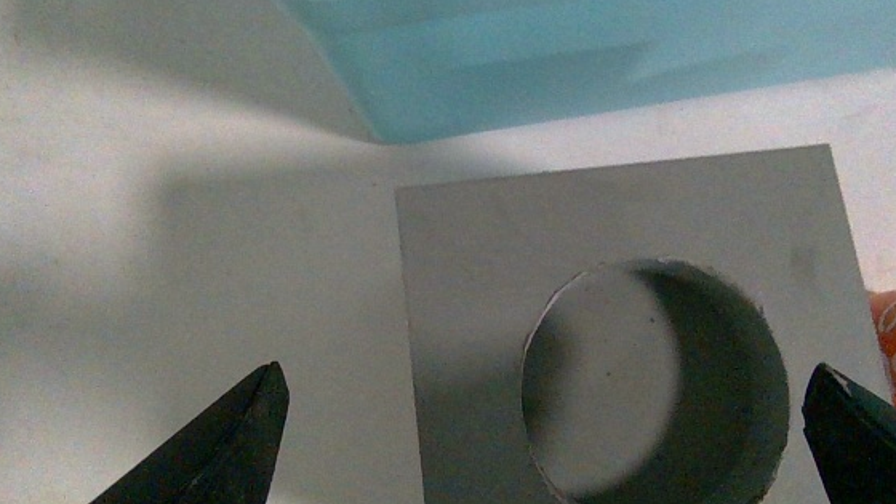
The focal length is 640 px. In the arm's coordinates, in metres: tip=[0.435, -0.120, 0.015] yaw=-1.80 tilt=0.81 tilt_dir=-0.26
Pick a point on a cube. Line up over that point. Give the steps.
Cube: at (493, 309)
Where the gripper would land: (518, 378)
Gap right in the picture ≈ -0.005 m
Gap up in the picture ≈ 0.012 m
Picture right, in the arm's axes = (cos(yaw), sin(yaw)) = (cos(-1.80), sin(-1.80)) = (-0.227, -0.974)
Picture up, in the arm's axes = (-sin(yaw), cos(yaw)) = (0.974, -0.227)
Move = gap right × picture right + gap up × picture up = -0.005 × (-0.227, -0.974) + 0.012 × (0.974, -0.227) = (0.013, 0.002) m
Target = tip + move = (0.435, -0.120) + (0.013, 0.002) = (0.448, -0.118) m
Distance to move = √(0.013² + 0.002²) = 0.013 m
Lined up to begin with (within 0.02 m)? 0.013 < 0.02, so yes
